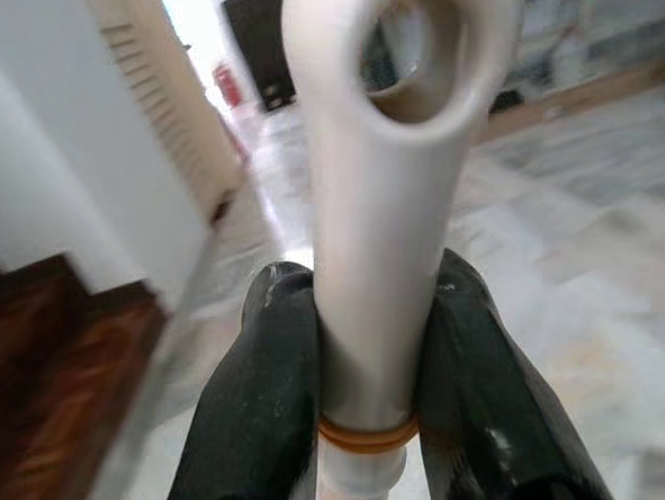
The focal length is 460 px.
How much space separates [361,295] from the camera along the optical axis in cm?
6.9

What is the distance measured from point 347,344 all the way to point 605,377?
100.0cm

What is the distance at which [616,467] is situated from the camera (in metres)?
0.803

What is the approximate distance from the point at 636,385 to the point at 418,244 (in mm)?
1009

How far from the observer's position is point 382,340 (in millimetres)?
73

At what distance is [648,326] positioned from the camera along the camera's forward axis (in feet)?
3.089

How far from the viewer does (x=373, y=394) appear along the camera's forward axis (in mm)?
80

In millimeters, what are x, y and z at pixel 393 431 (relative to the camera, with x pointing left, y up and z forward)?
(-11, -35, 87)

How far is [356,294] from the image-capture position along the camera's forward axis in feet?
0.227

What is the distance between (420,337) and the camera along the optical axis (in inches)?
3.06

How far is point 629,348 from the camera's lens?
3.015ft

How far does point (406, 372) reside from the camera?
0.080 meters

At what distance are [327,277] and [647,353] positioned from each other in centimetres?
105.3

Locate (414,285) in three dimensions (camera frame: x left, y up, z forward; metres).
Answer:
(-0.012, -0.005, 0.070)

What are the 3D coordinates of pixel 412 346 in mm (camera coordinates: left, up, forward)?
(-13, -16, 77)
